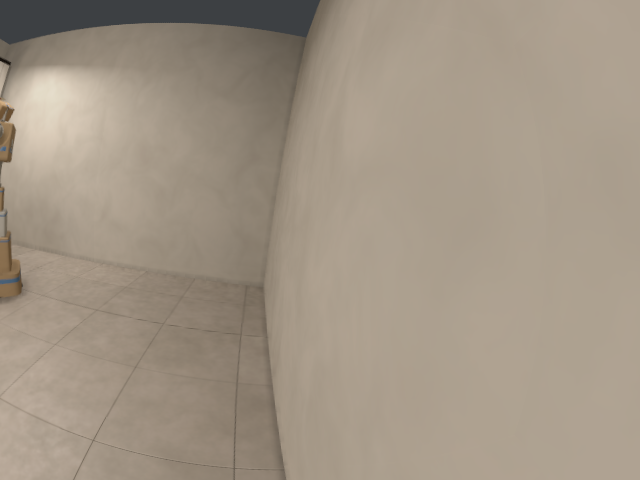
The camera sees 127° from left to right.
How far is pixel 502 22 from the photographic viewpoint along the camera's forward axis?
180 mm

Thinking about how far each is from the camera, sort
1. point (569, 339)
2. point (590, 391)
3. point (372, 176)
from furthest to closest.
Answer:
point (372, 176)
point (569, 339)
point (590, 391)

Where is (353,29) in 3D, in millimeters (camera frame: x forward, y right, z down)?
(730, 105, -659)

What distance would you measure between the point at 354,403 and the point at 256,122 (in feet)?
9.89

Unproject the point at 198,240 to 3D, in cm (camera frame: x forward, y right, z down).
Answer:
(296.4, -133.1, 0.5)

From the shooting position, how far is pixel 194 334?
6.009 feet

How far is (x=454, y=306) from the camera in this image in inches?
9.51

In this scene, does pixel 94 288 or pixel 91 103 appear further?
pixel 91 103

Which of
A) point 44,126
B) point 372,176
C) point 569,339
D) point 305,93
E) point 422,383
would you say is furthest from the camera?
point 44,126

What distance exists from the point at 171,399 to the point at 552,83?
5.290 ft

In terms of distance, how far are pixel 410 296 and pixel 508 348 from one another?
15.4 centimetres

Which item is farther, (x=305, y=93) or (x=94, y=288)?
(x=94, y=288)

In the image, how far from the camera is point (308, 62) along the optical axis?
1.98m

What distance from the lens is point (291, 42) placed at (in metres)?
2.81

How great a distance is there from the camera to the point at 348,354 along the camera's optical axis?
47.7cm

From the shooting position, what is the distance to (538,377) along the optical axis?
0.14 m

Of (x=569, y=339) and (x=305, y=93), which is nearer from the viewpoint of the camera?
(x=569, y=339)

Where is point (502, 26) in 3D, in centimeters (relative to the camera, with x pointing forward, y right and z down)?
(18.1, 17.4, -20.4)

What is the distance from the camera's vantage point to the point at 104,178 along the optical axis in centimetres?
260.5

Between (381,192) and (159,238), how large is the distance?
306.9cm

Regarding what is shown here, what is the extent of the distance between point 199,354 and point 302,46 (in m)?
3.28

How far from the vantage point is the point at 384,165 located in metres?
0.44

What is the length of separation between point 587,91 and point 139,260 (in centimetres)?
354.8
